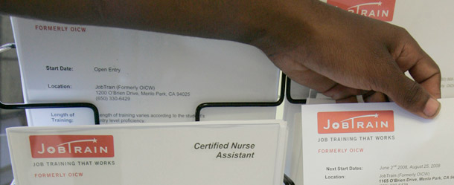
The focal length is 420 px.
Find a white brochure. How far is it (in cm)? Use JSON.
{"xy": [138, 73], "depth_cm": 34.0}
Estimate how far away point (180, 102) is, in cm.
35.1
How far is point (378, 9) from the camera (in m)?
0.340
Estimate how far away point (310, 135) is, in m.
0.328
